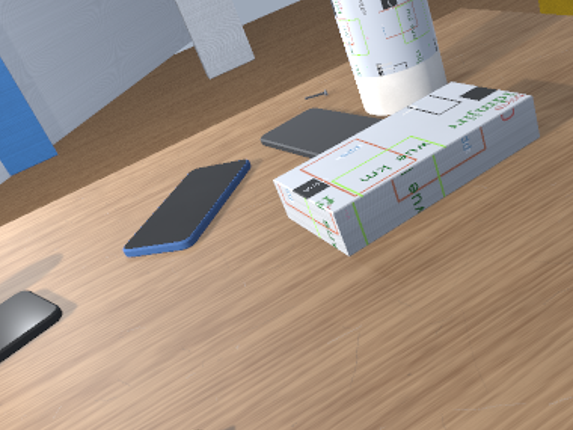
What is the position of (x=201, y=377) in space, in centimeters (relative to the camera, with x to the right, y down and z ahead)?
(-4.9, 9.4, 38.4)

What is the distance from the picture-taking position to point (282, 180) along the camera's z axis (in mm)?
495

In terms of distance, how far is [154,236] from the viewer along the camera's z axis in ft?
1.84

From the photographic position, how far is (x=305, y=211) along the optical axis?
0.47 meters

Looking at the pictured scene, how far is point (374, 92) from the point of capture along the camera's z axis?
0.63 metres

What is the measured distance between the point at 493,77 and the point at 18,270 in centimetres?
47.9

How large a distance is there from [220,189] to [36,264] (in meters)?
0.18

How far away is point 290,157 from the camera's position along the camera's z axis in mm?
627

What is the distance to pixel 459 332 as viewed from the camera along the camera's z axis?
33.5 centimetres

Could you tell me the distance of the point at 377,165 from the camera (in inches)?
18.09

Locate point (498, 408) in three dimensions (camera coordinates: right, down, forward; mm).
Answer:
(95, 87, 284)

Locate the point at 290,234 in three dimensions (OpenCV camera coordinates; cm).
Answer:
(0.3, 1.5, 49.5)

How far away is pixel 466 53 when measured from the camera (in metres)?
0.71

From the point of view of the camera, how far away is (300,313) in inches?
15.86
